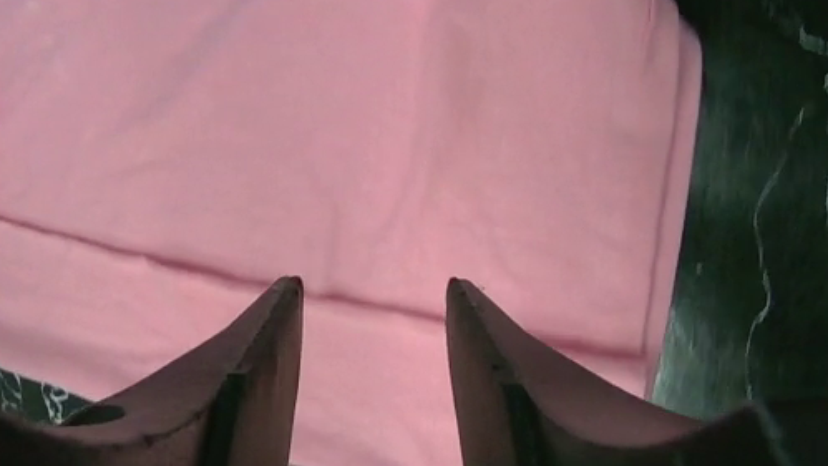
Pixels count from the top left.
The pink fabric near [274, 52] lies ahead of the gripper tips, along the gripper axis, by 16.5 centimeters.
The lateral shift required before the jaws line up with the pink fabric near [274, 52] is 4.6 centimeters to the left.
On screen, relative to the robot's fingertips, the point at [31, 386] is lower.
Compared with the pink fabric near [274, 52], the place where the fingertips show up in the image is lower.
